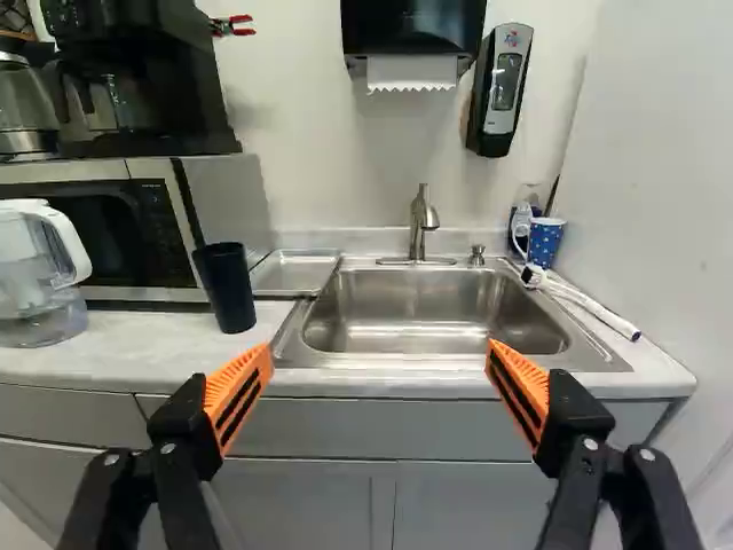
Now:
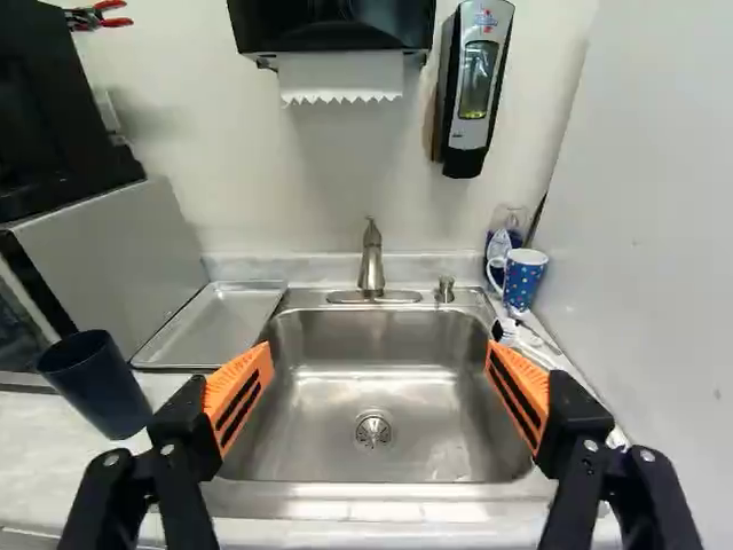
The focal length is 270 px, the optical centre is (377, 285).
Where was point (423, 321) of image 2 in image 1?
[459, 280]
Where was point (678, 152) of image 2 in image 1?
[657, 116]
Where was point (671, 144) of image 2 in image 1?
[652, 112]
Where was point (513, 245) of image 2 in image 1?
[535, 215]
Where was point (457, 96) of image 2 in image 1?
[491, 93]
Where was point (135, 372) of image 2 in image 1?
hidden
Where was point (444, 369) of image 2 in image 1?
[478, 324]
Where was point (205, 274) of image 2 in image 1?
[271, 243]
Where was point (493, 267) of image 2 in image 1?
[517, 236]
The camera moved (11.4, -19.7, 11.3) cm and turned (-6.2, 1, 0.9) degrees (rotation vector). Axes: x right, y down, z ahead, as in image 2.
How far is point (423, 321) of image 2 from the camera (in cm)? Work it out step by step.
Match in image 1: (459, 280)
Lens distortion: small
With the camera's turn undone = (459, 280) rotated by (6.2, -1, -0.9) degrees = (454, 249)
Disparity in y = 249 − 321 = -72 px
Pixels from centre = 249 − 285 = -36 px
Depth = (focal length × move down − pixels from centre × move ahead) / disparity = (270 × (-19.7) − (-36) × 11.3) / (-72) = (-5319 − (-406.8)) / (-72) = -4912.2 / (-72) = 68.2 cm
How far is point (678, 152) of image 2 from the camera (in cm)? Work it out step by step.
Match in image 1: (657, 116)
Lens distortion: too large to triangulate
Depth ≈ 32.7 cm
